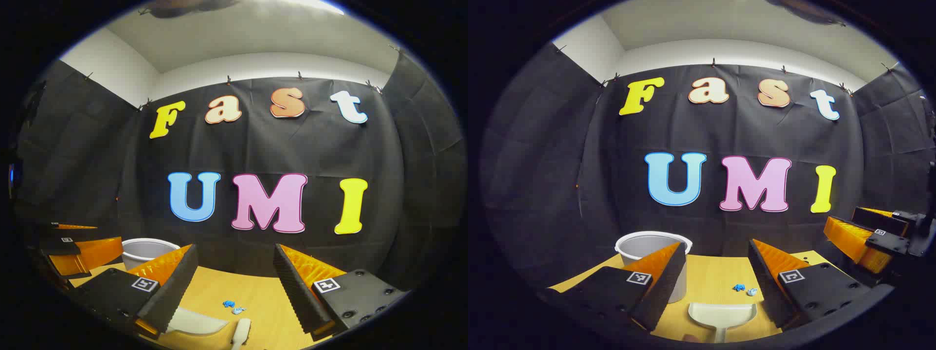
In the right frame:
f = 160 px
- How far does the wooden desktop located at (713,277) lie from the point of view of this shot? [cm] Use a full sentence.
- Seen from the camera, the wooden desktop located at (713,277) lies at a depth of 51.4 cm.
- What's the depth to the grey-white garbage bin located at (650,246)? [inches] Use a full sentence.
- From the lens, the grey-white garbage bin located at (650,246) is about 17.9 in away.
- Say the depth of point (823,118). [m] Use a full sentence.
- Looking through the camera, point (823,118) is about 0.601 m away.
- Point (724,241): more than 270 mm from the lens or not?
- yes
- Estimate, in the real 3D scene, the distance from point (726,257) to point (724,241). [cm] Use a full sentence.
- The distance of point (726,257) from point (724,241) is about 12.5 cm.
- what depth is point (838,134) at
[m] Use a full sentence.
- In this image, the depth of point (838,134) is roughly 0.589 m.
